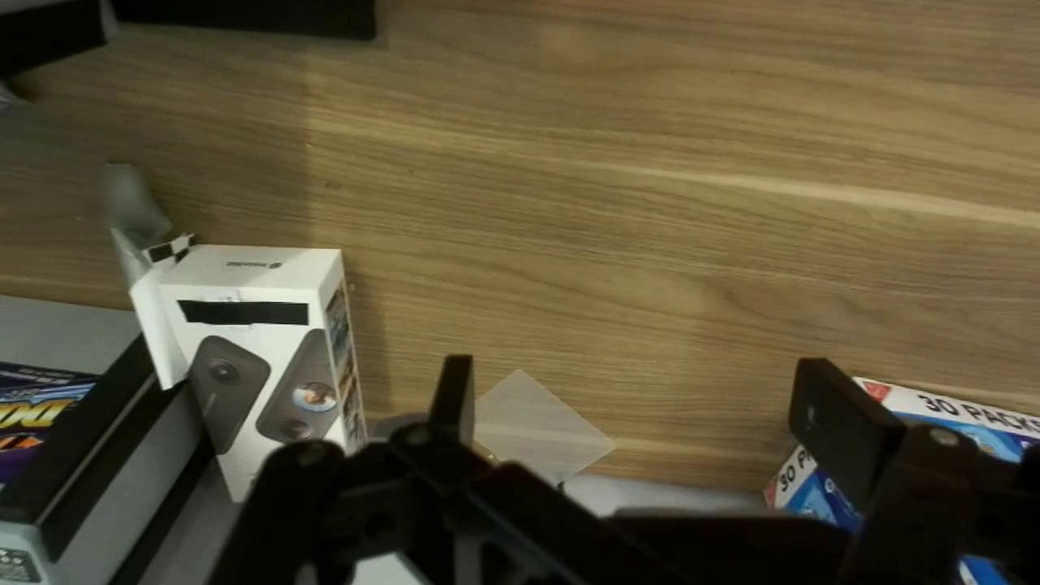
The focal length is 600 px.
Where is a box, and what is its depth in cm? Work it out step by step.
Location: (250, 299)
Endpoints: (189, 384), (349, 323)
Apparent span = sqrt((349 - 189)**2 + (384 - 323)**2) = 171 px
True span ~ 12.9 cm
Distance = focal length * true span / apparent span = 600 * 12.9 / 171 = 45.3 cm
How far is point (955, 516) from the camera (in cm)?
8.7
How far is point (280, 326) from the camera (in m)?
0.430
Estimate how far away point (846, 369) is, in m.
0.509
